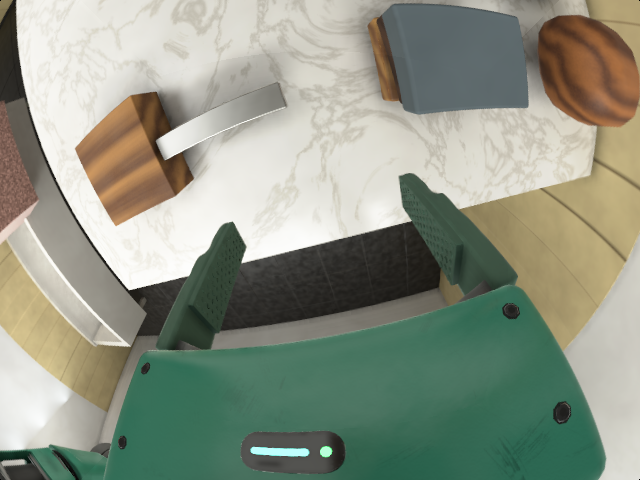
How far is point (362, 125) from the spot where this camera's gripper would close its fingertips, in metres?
0.18

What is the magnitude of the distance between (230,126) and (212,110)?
0.03 m

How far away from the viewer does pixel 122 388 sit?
1588mm

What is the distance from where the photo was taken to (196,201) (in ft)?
1.05

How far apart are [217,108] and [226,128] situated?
0.03 meters

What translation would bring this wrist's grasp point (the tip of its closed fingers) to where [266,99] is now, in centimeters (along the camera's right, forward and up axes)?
(-5.1, 6.3, 12.4)

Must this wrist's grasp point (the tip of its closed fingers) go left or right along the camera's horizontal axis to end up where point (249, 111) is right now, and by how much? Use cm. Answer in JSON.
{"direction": "left", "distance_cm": 7.0}

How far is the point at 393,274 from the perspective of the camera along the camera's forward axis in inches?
65.23

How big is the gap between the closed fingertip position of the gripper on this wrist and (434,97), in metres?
0.14

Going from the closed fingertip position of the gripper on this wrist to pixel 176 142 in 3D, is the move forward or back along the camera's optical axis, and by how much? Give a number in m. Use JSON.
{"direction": "forward", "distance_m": 0.079}

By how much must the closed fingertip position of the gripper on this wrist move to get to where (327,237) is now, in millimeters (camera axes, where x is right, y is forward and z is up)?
(13, 219, -13)

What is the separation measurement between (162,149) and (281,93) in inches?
6.04

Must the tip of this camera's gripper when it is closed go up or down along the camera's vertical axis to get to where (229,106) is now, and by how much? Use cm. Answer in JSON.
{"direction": "up", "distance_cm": 12.1}

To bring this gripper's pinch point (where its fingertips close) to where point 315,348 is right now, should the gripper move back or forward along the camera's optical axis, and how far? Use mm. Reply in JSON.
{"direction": "back", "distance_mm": 99}

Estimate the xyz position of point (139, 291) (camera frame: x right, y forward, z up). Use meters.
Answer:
(-1.648, 1.733, -0.470)

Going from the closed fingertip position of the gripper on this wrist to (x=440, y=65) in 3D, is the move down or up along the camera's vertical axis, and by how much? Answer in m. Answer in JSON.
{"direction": "up", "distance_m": 0.126}

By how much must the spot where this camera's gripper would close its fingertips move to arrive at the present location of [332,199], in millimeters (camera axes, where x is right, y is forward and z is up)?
(19, 183, 39)

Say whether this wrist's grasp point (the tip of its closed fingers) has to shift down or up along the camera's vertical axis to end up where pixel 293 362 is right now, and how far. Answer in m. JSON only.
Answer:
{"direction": "down", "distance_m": 0.041}

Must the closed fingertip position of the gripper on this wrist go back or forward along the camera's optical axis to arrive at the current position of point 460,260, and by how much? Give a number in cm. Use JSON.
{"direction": "back", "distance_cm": 6.6}

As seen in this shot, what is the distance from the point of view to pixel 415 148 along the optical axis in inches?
11.28
